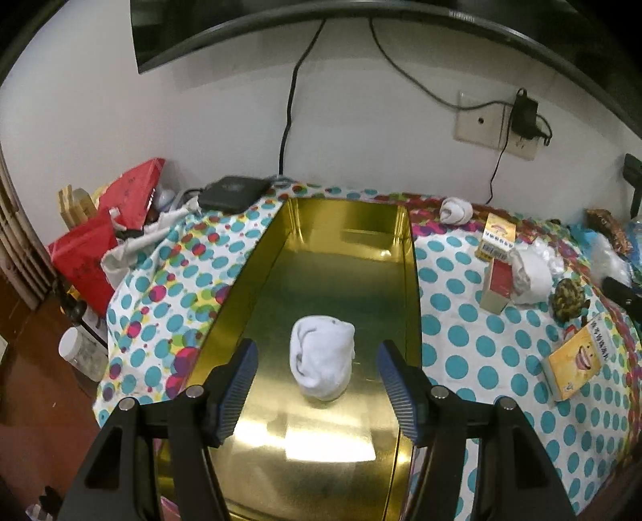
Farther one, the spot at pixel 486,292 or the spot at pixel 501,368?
the spot at pixel 486,292

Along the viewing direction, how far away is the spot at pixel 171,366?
20.6 cm

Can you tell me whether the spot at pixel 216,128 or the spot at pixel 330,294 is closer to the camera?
the spot at pixel 330,294

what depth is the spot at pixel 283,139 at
37.9 cm

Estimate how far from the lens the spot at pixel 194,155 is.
43.0 cm

